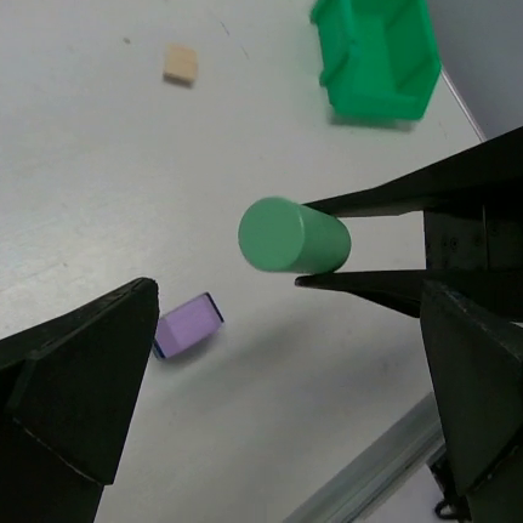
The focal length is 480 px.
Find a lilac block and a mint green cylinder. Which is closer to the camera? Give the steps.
Lilac block: pixel (195, 319), depth ≈ 37.2 cm
Mint green cylinder: pixel (284, 237), depth ≈ 18.4 cm
Comparison: 18.4 < 37.2
Closer: mint green cylinder
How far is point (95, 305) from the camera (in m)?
0.116
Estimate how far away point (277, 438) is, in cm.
44.1
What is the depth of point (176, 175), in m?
0.470
